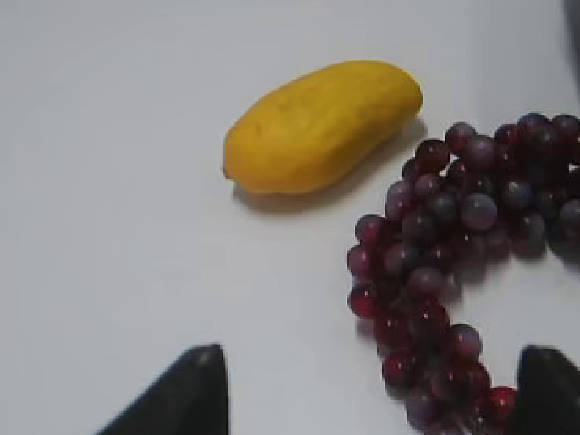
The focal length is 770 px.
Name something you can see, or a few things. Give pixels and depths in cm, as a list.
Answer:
- grapes (494, 237): 36.7 cm

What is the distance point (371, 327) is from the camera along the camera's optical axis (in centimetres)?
37.5

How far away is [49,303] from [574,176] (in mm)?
264

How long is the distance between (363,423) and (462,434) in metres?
0.044

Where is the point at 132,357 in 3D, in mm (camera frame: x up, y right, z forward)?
(-66, -74, 377)

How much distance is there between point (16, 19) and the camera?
552mm

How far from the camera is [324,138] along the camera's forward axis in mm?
396

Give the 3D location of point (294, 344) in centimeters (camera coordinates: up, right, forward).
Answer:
(-6.1, 0.2, 37.4)

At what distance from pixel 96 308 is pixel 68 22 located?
24.1 cm

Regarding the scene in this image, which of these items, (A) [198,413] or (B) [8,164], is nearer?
(A) [198,413]

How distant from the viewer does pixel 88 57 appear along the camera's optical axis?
20.45 inches

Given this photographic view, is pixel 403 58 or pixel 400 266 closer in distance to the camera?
pixel 400 266

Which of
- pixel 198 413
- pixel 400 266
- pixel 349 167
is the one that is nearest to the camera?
pixel 198 413

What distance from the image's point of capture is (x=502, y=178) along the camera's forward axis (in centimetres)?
36.1

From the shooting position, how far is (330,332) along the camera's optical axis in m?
0.376

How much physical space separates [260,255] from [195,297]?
4.0cm

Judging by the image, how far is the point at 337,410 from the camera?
351 millimetres

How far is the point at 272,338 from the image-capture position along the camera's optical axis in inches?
14.82
